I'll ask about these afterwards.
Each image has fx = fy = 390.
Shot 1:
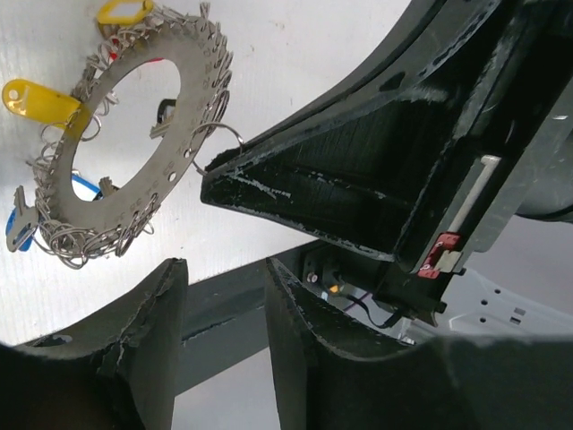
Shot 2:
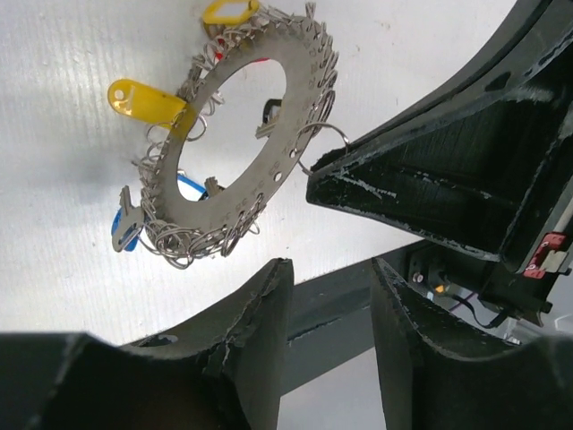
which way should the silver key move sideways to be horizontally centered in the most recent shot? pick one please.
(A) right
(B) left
(A) right
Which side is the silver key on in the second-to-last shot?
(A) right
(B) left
(B) left
